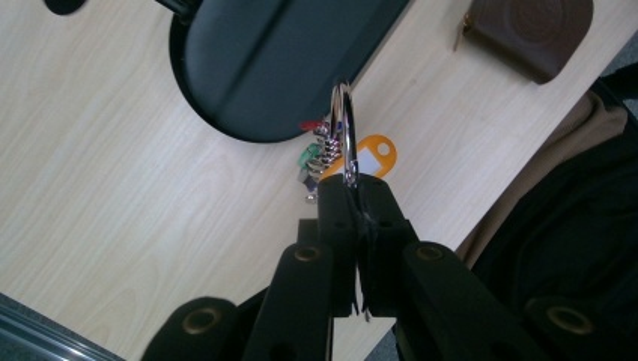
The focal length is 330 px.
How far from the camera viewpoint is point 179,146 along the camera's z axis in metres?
0.31

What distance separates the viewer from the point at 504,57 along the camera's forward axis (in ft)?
1.00

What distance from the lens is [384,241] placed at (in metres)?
0.08

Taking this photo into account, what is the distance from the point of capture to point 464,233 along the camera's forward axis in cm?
34.9

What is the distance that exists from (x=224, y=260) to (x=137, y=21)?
23.5 centimetres

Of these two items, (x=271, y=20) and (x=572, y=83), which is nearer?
(x=271, y=20)

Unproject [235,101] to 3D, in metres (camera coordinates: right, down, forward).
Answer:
(-0.078, -0.074, 0.303)

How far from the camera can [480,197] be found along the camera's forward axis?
344 mm

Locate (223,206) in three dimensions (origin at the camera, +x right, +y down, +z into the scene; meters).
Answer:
(-0.094, 0.026, 0.320)

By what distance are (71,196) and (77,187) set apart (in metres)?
0.01

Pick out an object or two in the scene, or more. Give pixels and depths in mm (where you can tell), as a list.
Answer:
- orange tag [367, 154]
- tray [279, 66]: 302 mm
- ring [345, 128]

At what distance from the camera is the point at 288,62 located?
0.990 ft

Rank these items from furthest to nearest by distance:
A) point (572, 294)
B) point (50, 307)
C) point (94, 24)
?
point (572, 294) → point (50, 307) → point (94, 24)

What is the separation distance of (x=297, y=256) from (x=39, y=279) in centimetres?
37.0

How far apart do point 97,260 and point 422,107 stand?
35.3cm

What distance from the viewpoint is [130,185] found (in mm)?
308

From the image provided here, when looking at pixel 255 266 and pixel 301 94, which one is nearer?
pixel 301 94

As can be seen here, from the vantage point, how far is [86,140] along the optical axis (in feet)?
0.98
